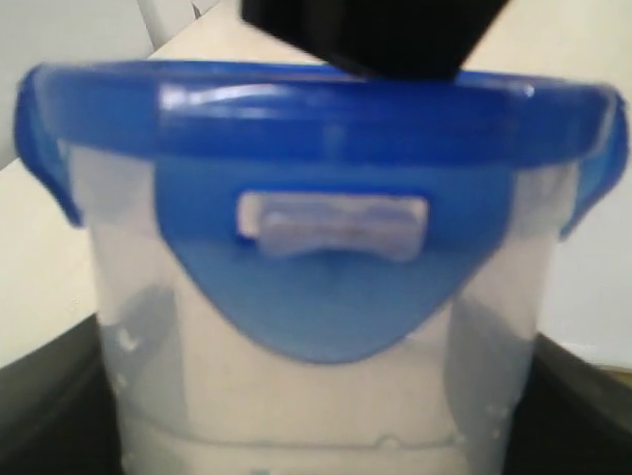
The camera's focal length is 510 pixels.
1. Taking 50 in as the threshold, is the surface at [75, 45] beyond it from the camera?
Nope.
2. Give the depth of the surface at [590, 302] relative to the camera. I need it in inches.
10.3 in.
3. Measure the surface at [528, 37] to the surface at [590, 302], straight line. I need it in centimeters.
41.4 cm.
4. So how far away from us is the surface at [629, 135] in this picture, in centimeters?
38.1 cm.
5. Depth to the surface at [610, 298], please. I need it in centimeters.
26.1 cm.
